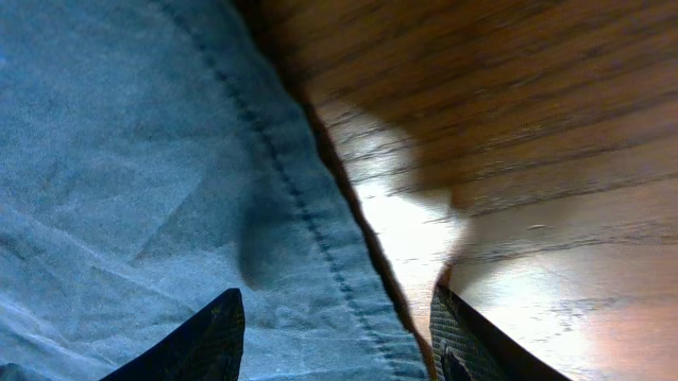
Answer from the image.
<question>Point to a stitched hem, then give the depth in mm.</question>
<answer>320,242, 96 millimetres</answer>
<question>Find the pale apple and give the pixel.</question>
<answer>Not in this picture</answer>
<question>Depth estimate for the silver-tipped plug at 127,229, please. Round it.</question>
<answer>Not visible</answer>
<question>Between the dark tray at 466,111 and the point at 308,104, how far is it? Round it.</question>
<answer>Can't see any dark tray</answer>
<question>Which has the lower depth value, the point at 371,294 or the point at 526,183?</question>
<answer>The point at 526,183</answer>
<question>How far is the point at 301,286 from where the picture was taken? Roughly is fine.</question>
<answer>108 millimetres</answer>
